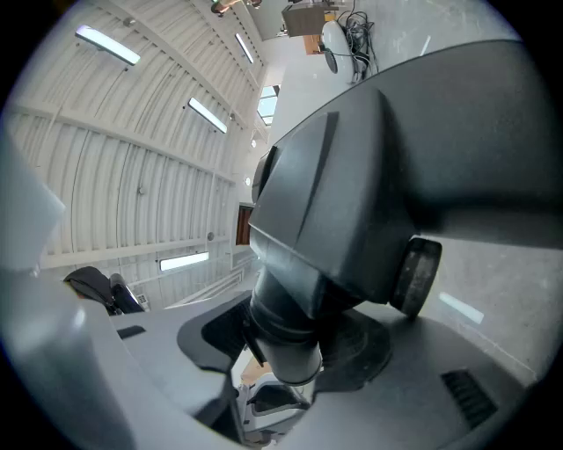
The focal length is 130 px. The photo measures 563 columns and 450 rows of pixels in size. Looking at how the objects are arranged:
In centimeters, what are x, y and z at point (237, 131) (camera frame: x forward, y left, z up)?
(356.6, 151.6, 313.1)

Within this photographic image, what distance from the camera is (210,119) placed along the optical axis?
2.114 meters

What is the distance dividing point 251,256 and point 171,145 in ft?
14.228

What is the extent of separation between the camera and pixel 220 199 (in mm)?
3492

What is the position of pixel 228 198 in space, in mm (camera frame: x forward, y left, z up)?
(3794, 1729, 943)

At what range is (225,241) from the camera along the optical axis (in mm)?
3941

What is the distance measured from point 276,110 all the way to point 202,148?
9.240 ft

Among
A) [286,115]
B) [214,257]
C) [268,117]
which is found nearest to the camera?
[286,115]

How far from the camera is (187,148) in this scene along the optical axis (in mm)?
2146

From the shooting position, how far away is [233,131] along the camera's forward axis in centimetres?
339.0

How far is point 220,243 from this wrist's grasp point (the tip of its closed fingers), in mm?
4117

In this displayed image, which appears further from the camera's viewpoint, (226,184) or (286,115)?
(226,184)

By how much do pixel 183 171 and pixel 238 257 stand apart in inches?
124.30

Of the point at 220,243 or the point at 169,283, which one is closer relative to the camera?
the point at 169,283

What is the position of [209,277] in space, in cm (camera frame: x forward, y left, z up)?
(339.3, 215.9, -137.0)

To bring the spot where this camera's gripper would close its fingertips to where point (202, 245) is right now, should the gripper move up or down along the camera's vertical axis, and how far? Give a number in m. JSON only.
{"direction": "down", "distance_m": 0.361}

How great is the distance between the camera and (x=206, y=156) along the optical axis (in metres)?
2.673

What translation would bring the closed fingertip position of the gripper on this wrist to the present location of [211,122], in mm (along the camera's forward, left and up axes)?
(2085, 1577, 2346)

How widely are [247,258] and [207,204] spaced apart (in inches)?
103.09

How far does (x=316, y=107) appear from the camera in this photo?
24.49 inches

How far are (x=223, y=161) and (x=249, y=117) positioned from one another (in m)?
1.916

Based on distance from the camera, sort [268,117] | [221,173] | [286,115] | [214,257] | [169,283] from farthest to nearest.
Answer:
[268,117] → [214,257] → [221,173] → [169,283] → [286,115]

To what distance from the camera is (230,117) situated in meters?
2.959

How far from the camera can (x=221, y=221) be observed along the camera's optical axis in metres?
3.668

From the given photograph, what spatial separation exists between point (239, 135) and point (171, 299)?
488.9cm

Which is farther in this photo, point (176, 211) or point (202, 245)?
point (202, 245)
